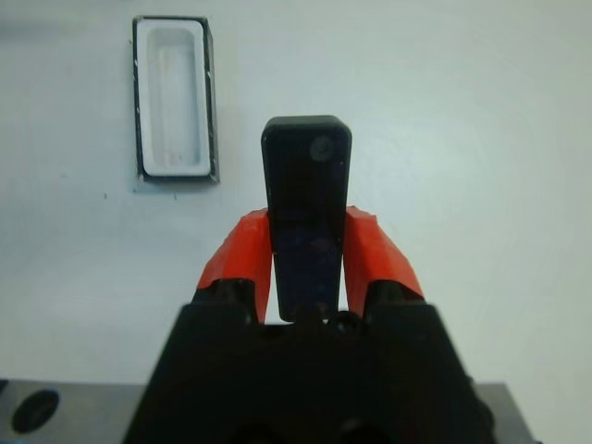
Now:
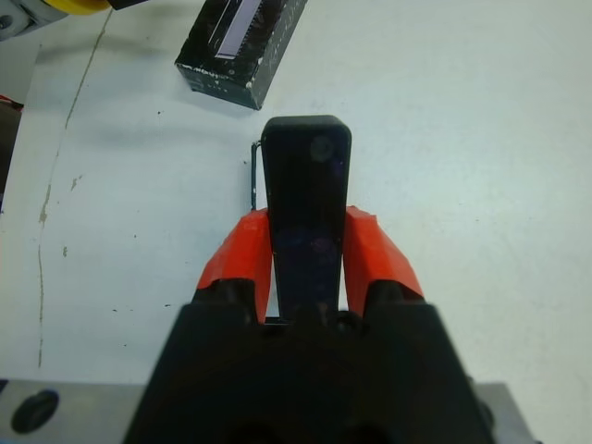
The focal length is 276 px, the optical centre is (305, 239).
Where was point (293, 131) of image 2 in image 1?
on the gripper
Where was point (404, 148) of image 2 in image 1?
[285, 44]
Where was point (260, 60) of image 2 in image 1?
out of view
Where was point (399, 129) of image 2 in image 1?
[281, 26]
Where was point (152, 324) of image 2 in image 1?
[57, 194]
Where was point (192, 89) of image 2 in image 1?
out of view
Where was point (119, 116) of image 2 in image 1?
out of view
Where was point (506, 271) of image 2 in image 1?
[358, 153]
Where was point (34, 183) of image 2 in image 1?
out of view
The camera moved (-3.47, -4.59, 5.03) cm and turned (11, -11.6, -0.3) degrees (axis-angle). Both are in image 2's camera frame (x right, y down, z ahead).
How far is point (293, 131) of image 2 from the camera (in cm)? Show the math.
Same point in image 1: it moves with the camera, so can't triangulate
Depth ≈ 8.7 cm
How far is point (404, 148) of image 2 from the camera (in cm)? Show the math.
Same point in image 1: (285, 44)
Lens distortion: small
Without the rotation = (285, 44) rotated by (-11, 11.6, 0.3) degrees = (341, 114)
Parallax in x = 341 - 404 = -63 px
Pixels from centre = 341 - 305 = 36 px
Depth = (focal length · move right - pixels from centre · move ahead) / parallax = (276 · (-3.47) - 36 · 5.03) / (-63) = (-957.72 - 181.08) / (-63) = -1138.8 / (-63) = 18.1 cm
